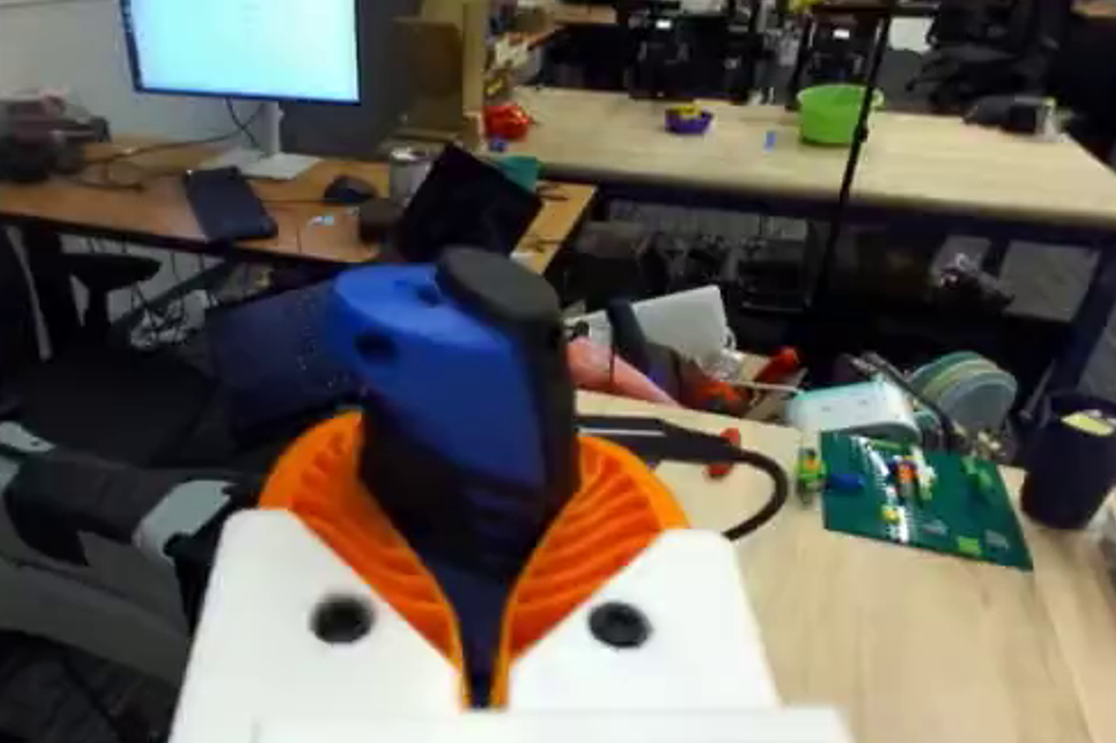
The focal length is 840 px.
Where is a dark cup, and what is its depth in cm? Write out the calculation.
Location: (1075, 458)
Opposite edges: (1053, 525), (1103, 399)
Apparent span = √((1103 − 1053)² + (525 − 399)²) = 136 px
True span ≈ 11.9 cm
Distance = focal length × true span ÷ apparent span = 840 × 11.9 ÷ 136 = 73.5 cm
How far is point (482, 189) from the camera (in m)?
1.017
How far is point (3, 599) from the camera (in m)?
0.489
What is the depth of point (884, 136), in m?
2.437
